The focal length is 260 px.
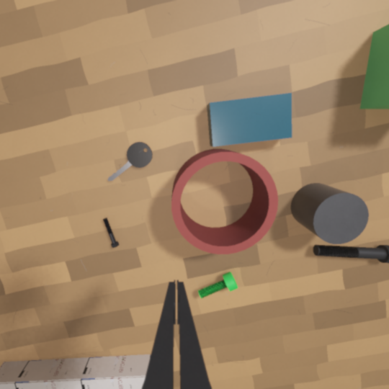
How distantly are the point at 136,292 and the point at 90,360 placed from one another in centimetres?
10.9

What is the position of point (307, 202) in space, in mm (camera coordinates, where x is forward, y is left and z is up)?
(248, -104, -7)

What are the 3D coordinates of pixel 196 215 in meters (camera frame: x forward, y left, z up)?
(0.273, -0.002, -0.023)

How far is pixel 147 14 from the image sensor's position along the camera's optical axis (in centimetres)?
22.6

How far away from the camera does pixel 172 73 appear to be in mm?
239

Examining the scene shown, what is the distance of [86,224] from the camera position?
0.874 ft

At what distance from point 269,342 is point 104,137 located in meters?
0.303

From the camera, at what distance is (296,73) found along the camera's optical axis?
0.813 feet

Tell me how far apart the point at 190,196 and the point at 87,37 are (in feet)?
0.586

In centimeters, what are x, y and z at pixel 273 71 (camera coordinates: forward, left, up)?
(24.6, -7.2, 11.5)

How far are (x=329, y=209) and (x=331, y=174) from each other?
5.7 cm

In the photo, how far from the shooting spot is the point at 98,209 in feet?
0.866

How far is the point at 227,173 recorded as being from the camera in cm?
26.5

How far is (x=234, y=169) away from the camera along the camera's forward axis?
0.265m

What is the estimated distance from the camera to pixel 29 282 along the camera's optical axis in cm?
27.7

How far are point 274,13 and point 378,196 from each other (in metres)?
0.207

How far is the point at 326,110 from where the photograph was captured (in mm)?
258
